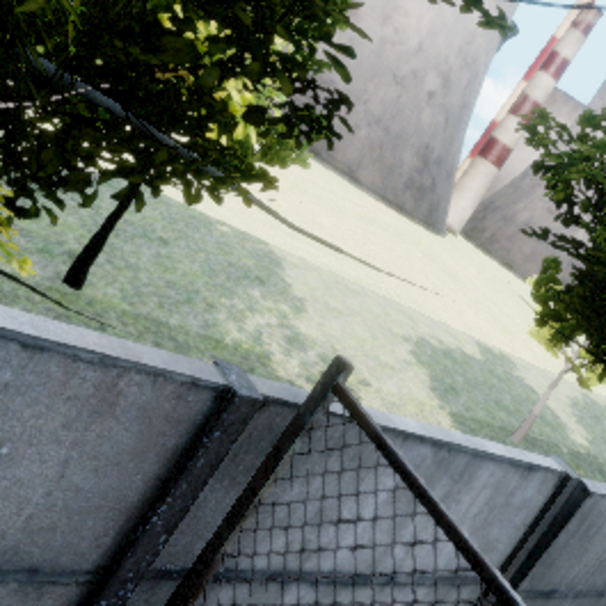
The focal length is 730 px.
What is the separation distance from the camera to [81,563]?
129 inches

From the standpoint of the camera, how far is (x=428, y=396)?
1988 centimetres

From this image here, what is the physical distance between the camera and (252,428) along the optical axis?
3.31 metres

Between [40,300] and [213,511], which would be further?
[40,300]

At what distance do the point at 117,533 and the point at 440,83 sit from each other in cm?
7765

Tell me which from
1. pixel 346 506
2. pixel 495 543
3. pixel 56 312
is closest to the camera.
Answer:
pixel 346 506

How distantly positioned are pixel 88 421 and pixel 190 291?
45.3ft

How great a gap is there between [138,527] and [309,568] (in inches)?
44.1

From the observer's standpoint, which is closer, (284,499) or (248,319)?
(284,499)

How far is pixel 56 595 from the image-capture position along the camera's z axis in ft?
10.8

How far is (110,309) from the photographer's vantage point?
13.5m

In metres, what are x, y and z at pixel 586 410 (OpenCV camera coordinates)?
(13.56, 5.18, 33.41)

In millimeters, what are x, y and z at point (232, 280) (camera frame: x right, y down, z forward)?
(-1568, -628, 19139)

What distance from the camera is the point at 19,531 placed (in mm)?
3043

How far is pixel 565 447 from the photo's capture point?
24.0 meters

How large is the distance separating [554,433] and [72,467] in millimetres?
24259

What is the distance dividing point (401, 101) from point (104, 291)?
211ft

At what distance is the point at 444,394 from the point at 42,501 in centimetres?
1884

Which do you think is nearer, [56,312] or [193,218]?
[56,312]

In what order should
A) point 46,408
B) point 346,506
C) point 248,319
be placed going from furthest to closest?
point 248,319, point 346,506, point 46,408

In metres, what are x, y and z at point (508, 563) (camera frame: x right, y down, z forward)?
(1.46, 1.82, 5.10)

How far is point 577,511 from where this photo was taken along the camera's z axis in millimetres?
4967

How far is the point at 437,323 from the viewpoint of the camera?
30781 mm
